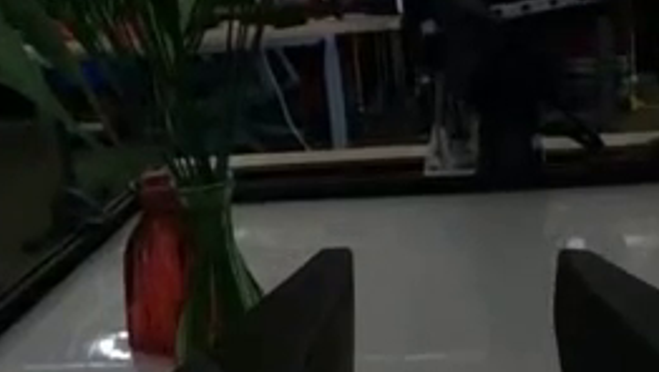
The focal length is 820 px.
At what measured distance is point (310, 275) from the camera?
3.80 inches

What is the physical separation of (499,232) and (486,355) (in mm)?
190

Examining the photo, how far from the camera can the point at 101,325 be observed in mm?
584

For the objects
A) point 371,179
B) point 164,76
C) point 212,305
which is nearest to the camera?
point 164,76

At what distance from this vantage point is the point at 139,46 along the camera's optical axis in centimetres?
36.4

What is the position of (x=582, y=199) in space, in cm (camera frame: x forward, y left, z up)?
(70.0, -22.2, -1.2)

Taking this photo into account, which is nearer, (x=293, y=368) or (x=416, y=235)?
(x=293, y=368)

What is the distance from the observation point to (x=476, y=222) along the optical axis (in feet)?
2.223

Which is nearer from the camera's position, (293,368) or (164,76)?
(293,368)

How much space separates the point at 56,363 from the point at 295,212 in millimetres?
277

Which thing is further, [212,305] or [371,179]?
[371,179]

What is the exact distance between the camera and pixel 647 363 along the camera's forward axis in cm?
7.6

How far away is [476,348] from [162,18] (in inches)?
10.58

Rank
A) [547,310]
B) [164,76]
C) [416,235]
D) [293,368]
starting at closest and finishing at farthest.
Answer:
[293,368], [164,76], [547,310], [416,235]

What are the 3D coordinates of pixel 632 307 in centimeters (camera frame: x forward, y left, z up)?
(8.5, -3.2, -1.3)

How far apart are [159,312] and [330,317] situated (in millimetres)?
441

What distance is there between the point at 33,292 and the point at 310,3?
96.59 inches

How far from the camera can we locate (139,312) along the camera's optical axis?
0.514 metres

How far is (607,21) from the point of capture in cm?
57.8

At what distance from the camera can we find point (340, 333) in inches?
3.36

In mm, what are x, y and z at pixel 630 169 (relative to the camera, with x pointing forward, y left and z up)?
(728, -276, 15)

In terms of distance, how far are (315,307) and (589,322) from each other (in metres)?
0.031

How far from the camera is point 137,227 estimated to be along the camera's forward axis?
1.636ft
